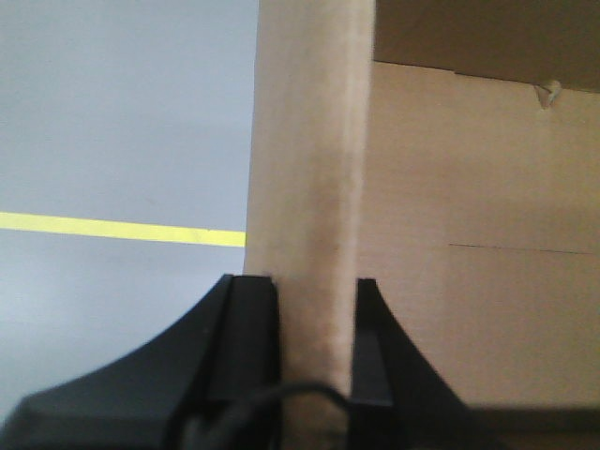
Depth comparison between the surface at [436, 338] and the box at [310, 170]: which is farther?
the surface at [436, 338]
